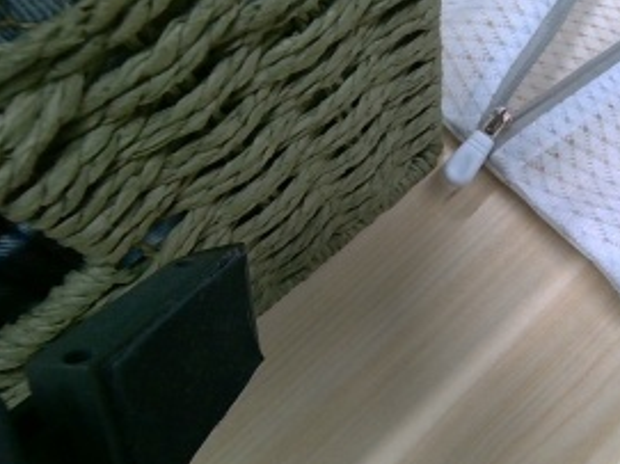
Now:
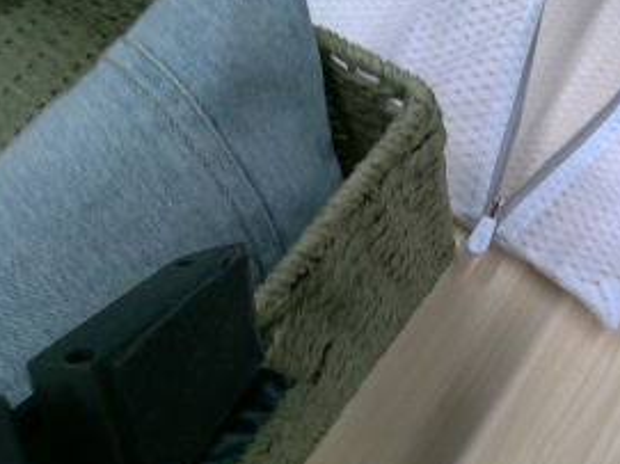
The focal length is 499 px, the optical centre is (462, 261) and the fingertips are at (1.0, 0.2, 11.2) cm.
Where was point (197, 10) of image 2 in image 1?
out of view
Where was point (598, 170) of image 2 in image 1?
out of view
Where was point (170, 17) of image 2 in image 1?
out of view
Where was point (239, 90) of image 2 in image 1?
out of view
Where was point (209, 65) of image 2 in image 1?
out of view
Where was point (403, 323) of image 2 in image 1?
[342, 240]
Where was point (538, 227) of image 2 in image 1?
[553, 161]
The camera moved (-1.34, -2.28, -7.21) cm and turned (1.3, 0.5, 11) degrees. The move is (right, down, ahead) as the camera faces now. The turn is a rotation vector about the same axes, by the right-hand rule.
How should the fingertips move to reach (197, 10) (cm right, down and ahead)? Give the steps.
In image 1: out of view, so can't triangulate
Depth ~ 12.0 cm
Right of the camera = (x - centre x) * depth / focal length = (197 - 462) * 12.0 / 499 = -6.4 cm
Down from the camera = (y - centre y) * depth / focal length = (10 - 261) * 12.0 / 499 = -6.0 cm
Offset = (right, down, depth) - fingertips = (-6.4, -6.0, 12.0) - (1.0, 0.2, 11.2) = (-7.4, -6.2, 0.8) cm
Between the fingers? no
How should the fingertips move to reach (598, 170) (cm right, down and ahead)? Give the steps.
In image 1: out of view, so can't triangulate
Depth ~ 25.8 cm
Right of the camera = (x - centre x) * depth / focal length = (598 - 462) * 25.8 / 499 = 7.0 cm
Down from the camera = (y - centre y) * depth / focal length = (170 - 261) * 25.8 / 499 = -4.7 cm
Offset = (right, down, depth) - fingertips = (7.0, -4.7, 25.8) - (1.0, 0.2, 11.2) = (6.0, -4.9, 14.6) cm
Between the fingers? no
